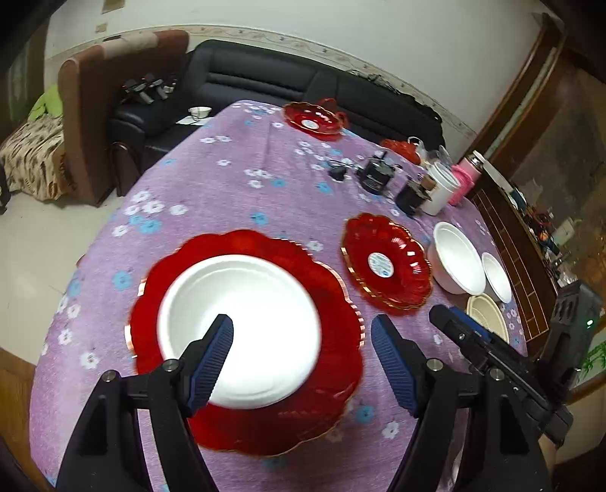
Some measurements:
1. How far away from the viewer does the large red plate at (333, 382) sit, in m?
The large red plate at (333, 382) sits about 0.174m away.
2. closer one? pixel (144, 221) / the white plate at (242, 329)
I'd say the white plate at (242, 329).
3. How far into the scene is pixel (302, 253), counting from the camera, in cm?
24.0cm, roughly.
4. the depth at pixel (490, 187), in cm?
Roughly 107.7cm from the viewpoint.
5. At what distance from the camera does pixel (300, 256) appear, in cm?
23.8cm, roughly.
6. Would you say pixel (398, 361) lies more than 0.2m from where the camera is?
No.
